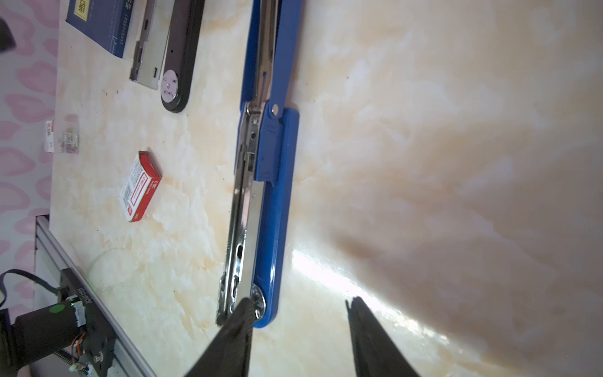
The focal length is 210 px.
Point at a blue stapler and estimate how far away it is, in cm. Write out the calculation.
Position in the image: (268, 122)
Edge pixels: (235, 160), (293, 166)
Apparent span = sqrt((293 - 235)^2 + (166 - 160)^2) = 58 px
Physical span ≈ 3.8 cm
Depth = focal length * physical span / apparent span = 210 * 3.8 / 58 = 13.8 cm
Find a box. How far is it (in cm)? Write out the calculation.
Position in the image: (143, 179)
Edge pixels: (126, 217), (151, 160)
Apparent span = sqrt((151 - 126)^2 + (217 - 160)^2) = 62 px
Physical span ≈ 7.3 cm
Depth = focal length * physical span / apparent span = 210 * 7.3 / 62 = 24.7 cm
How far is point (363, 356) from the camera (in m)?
0.075
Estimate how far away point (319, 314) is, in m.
0.141
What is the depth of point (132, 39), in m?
0.256
